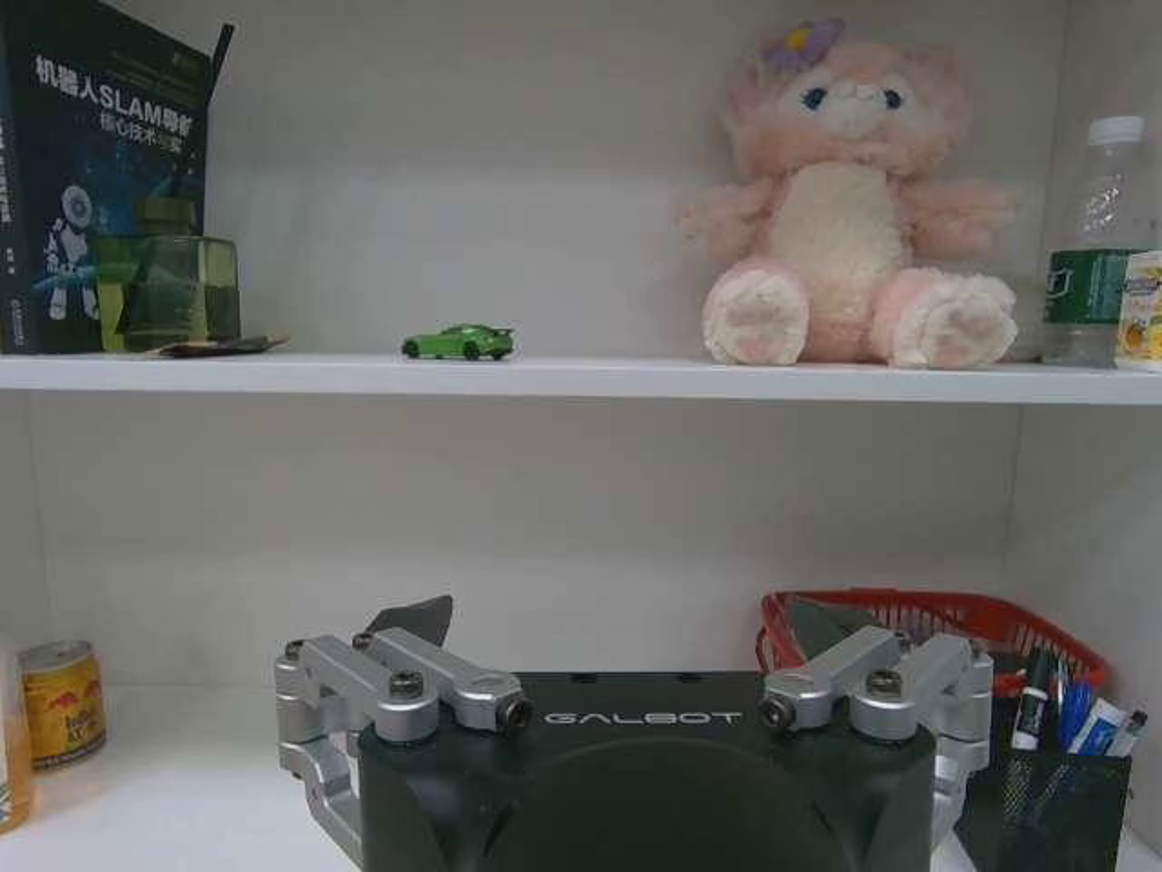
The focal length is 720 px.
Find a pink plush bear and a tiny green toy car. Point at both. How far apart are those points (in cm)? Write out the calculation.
Pink plush bear: pixel (841, 131), depth ≈ 52.8 cm
Tiny green toy car: pixel (465, 340), depth ≈ 48.7 cm
Offset across the image ≈ 31.7 cm
Depth offset = 52.8 − 48.7 = 4.1 cm
Distance = √(offset across the image² + depth offset²) = √(31.7² + 4.1²) = 32.0 cm
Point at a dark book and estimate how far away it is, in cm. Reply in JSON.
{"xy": [102, 95], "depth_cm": 53.1}
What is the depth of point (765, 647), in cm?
68.6
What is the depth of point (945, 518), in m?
0.697
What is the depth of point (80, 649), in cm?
60.7
